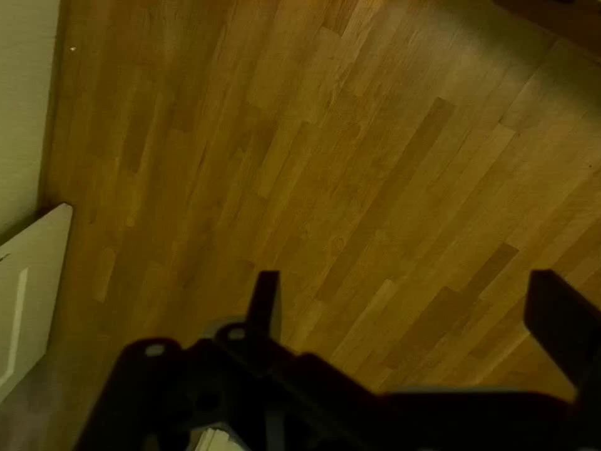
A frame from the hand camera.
the surface at (599, 425) camera depth: 7.4 cm
the surface at (186, 386) distance from viewpoint: 11.0 cm
distance between the surface at (599, 425) and the surface at (201, 413): 8.6 cm
